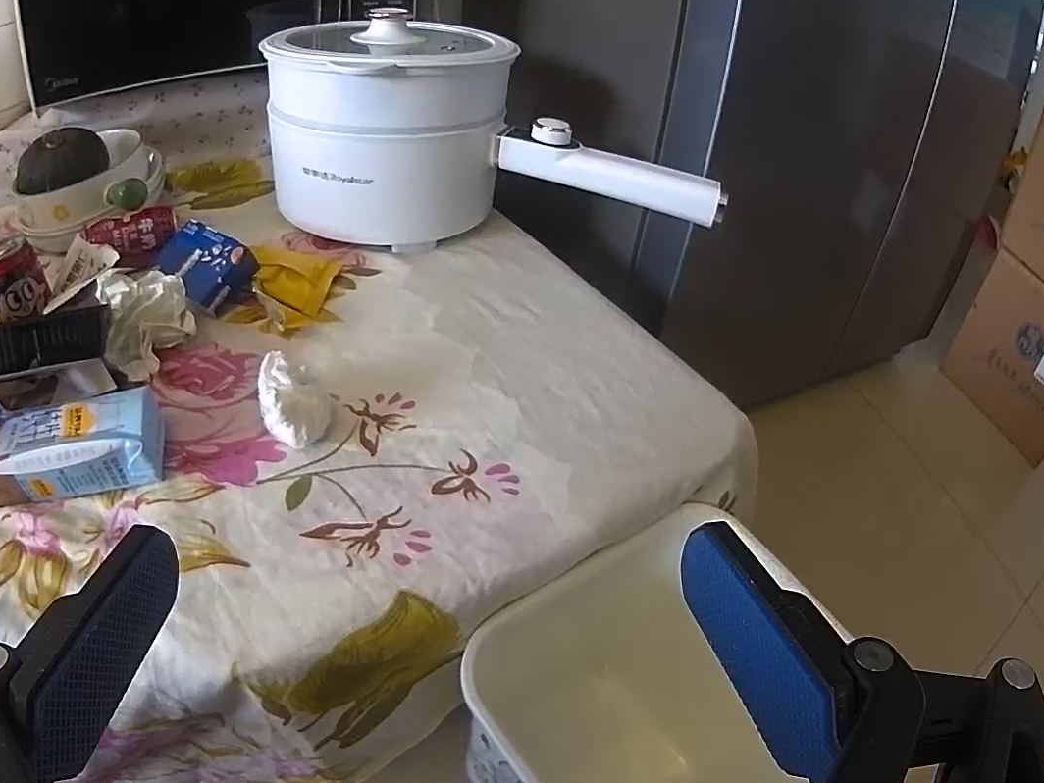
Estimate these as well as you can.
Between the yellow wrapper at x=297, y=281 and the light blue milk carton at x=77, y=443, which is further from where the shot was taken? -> I'd go with the yellow wrapper.
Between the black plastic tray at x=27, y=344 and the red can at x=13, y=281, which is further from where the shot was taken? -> I'd go with the red can.
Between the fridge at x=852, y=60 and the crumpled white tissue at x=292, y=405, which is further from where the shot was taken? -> I'd go with the fridge.
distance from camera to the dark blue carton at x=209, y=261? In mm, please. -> Somewhere near 447 millimetres.
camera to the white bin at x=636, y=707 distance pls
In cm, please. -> Roughly 44.3 centimetres from the viewpoint.
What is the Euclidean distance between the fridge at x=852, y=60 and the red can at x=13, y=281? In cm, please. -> It comes to 78.7 centimetres.
